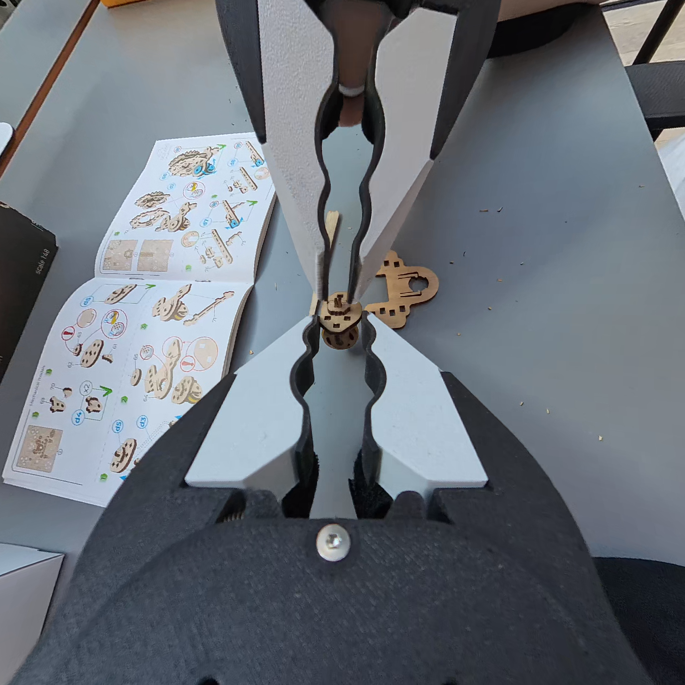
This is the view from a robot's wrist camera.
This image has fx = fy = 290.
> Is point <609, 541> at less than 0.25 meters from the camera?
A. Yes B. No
A
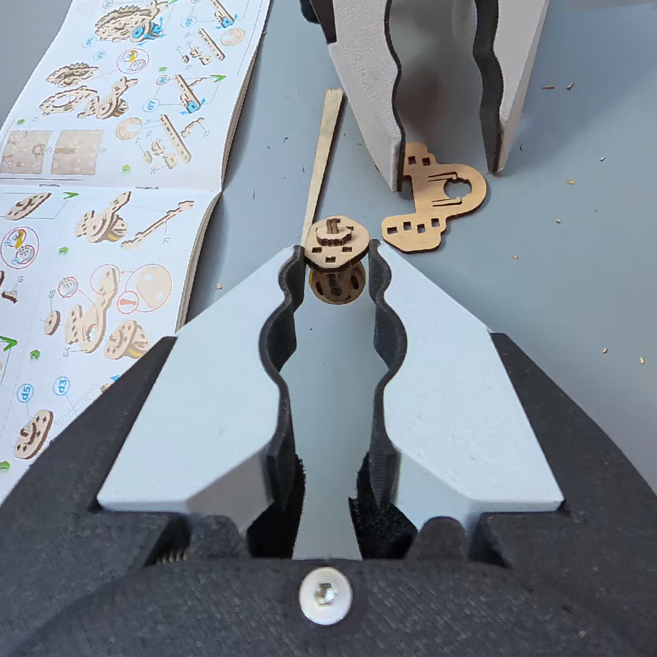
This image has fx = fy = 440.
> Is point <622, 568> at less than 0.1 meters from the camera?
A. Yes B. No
A
